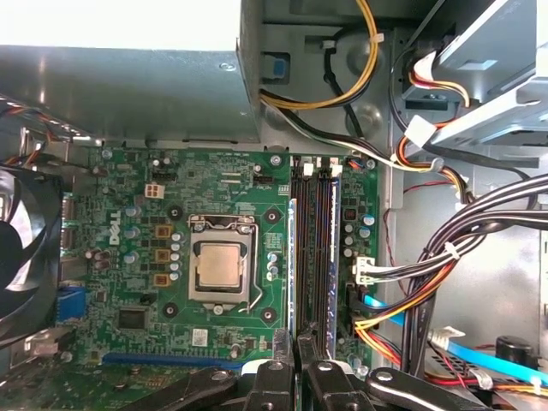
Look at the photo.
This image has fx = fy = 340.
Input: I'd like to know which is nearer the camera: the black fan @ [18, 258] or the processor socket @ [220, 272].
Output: the black fan
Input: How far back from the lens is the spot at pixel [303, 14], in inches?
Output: 10.4 in
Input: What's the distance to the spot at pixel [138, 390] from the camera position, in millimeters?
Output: 210 mm
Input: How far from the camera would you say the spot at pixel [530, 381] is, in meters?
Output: 0.200 m
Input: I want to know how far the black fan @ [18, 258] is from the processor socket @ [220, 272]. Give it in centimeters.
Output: 12.5 cm
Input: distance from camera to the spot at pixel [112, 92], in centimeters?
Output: 17.0 cm
